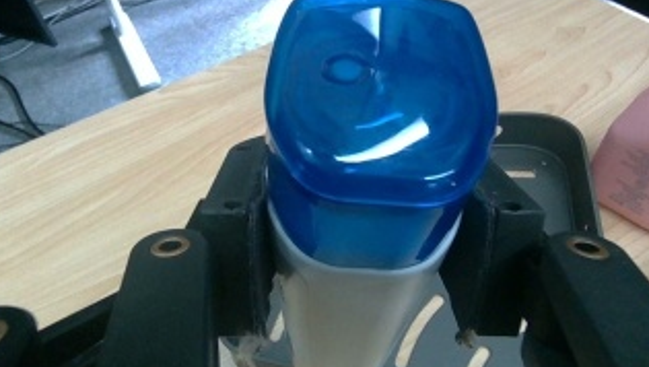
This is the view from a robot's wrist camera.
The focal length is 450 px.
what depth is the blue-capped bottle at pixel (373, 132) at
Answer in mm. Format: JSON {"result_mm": 72}
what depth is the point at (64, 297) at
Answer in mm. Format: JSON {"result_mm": 321}
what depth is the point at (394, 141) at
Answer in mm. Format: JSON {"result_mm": 72}
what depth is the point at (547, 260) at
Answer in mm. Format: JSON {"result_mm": 73}
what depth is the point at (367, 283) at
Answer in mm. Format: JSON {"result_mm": 83}
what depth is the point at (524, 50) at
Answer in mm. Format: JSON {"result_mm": 463}
